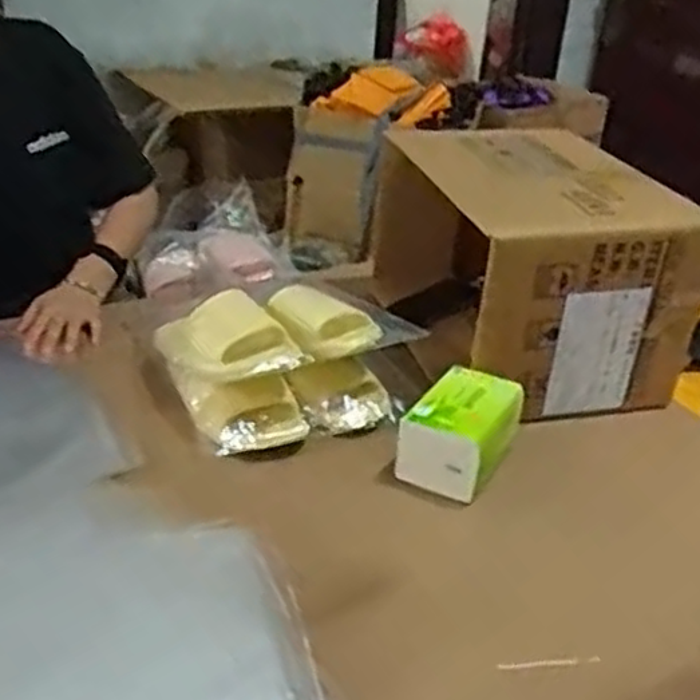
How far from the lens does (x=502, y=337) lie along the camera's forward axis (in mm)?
927

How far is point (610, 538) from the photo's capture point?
987 millimetres

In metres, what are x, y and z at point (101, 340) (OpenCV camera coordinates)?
(-0.317, -0.011, 1.115)

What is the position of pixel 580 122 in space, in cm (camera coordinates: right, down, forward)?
(62.1, -60.9, 237.6)

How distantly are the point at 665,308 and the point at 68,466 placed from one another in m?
0.657

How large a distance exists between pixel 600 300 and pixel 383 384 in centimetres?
25.6

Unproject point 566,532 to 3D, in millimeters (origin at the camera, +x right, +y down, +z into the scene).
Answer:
(252, 211, 985)

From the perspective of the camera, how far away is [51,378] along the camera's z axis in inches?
39.74

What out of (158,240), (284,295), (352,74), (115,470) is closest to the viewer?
(115,470)

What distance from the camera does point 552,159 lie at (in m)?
1.160

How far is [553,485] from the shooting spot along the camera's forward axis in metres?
0.974

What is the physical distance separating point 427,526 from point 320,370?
0.699 ft

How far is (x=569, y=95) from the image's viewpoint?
2.411 m

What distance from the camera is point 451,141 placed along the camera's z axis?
116.2 cm

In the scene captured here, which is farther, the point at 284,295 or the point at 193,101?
the point at 193,101

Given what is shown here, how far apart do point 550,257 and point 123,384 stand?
1.776ft

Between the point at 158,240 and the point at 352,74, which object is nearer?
the point at 158,240

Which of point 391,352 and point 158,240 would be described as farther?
point 158,240

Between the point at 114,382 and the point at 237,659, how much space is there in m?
0.528

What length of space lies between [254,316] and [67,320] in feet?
1.039

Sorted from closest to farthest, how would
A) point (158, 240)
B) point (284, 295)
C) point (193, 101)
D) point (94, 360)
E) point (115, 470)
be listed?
point (115, 470) < point (284, 295) < point (94, 360) < point (158, 240) < point (193, 101)

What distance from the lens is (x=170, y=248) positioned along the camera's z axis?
1.460m

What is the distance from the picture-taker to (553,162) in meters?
1.161
